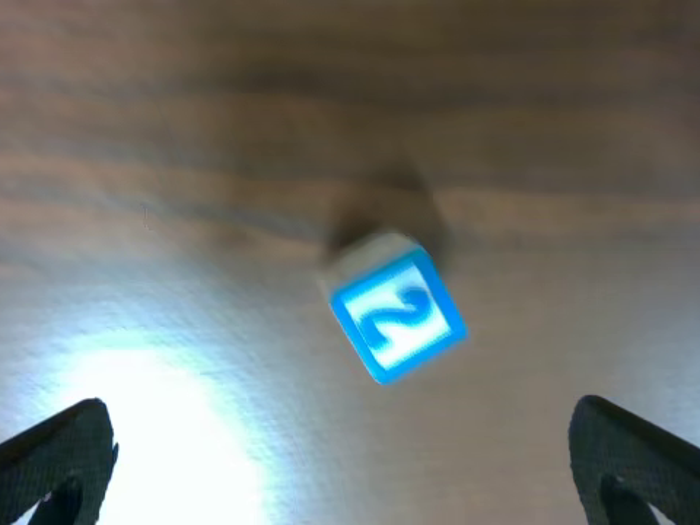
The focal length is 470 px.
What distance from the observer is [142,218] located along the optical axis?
0.14 meters

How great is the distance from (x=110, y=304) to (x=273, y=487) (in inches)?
3.34

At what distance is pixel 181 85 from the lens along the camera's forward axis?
0.14 metres

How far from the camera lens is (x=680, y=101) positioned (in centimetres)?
16.4

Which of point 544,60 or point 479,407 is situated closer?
point 544,60

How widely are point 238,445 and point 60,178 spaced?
10.3 centimetres

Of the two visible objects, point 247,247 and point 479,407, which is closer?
point 247,247

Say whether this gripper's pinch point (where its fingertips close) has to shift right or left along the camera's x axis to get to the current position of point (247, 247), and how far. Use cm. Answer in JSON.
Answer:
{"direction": "left", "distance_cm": 2.9}

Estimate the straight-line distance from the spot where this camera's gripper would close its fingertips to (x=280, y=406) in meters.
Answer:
0.07

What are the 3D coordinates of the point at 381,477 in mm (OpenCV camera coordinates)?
(11, 78, 173)

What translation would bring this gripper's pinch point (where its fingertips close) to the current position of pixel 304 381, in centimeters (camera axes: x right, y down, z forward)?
(-1.3, 0.6, 6.6)

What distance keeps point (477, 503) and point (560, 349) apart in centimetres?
6.7

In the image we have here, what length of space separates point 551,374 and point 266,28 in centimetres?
15.3

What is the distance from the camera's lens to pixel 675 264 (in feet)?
0.58

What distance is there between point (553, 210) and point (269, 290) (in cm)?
10.0

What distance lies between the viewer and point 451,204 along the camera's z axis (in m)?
0.16

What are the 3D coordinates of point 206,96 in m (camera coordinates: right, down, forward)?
(-0.043, -0.049, 0.139)

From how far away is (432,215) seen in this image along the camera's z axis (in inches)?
6.19

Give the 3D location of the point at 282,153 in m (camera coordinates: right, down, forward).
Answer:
(-0.021, -0.034, 0.146)

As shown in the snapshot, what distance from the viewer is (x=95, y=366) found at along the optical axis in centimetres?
14.8

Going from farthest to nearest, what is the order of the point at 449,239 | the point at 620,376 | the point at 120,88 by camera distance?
1. the point at 620,376
2. the point at 449,239
3. the point at 120,88

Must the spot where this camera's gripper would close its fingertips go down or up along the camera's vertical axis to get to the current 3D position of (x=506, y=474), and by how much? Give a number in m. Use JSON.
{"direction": "down", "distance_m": 0.046}

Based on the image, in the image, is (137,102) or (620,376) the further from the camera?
(620,376)

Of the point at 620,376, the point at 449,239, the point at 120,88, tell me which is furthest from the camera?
the point at 620,376

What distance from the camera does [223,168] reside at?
0.14m

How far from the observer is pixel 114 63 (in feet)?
0.44

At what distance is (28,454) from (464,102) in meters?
0.14
